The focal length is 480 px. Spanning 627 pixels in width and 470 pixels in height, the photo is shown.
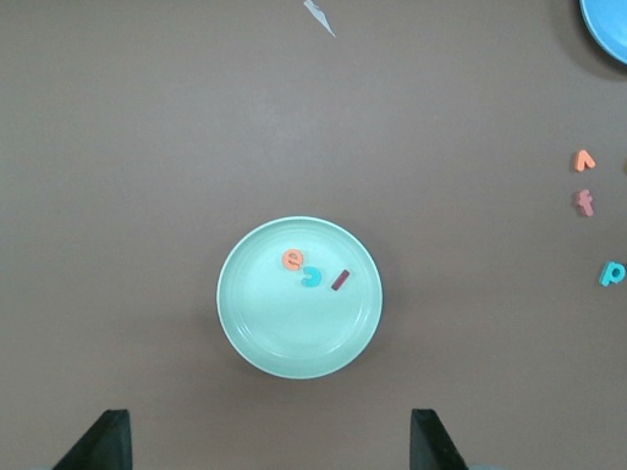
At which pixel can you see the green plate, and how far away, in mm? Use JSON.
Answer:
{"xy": [274, 321], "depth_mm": 583}

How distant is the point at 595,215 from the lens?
598mm

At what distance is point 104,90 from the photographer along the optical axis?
1.828 feet

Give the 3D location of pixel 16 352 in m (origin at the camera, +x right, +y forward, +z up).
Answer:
(-0.372, 0.577, -0.147)

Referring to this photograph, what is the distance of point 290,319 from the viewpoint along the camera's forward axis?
58.4 cm

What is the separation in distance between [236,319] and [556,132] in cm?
45.4

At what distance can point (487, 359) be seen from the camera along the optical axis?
1.989 ft

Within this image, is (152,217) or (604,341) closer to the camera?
(152,217)

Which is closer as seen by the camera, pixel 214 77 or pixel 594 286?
pixel 214 77

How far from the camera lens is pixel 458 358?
0.604 meters

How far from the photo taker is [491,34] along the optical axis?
1.884 ft

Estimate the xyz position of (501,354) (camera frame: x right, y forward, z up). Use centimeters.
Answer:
(24.0, 60.7, -15.3)

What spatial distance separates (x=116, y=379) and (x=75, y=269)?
147 millimetres

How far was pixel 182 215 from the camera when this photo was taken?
1.882ft

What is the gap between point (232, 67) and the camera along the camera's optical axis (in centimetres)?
56.2

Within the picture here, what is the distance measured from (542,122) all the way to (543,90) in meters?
0.038

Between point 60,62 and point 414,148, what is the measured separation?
0.435m

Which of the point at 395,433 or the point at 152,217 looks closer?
the point at 152,217
